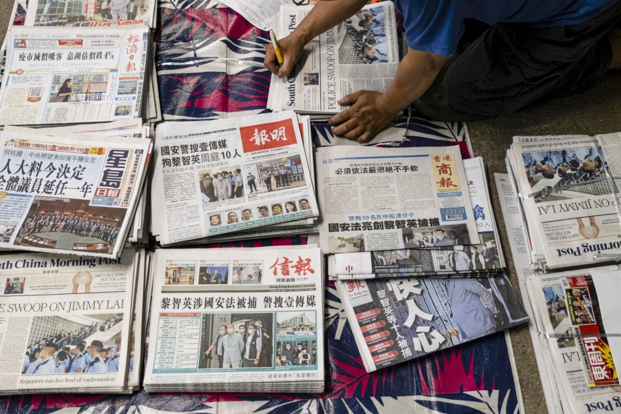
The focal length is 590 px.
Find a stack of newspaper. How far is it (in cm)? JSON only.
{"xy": [405, 214], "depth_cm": 126.5}
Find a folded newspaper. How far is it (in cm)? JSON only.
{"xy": [424, 314], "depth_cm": 119.3}
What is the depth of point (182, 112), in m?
1.37
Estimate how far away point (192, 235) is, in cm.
122.1
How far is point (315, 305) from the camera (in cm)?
119.1
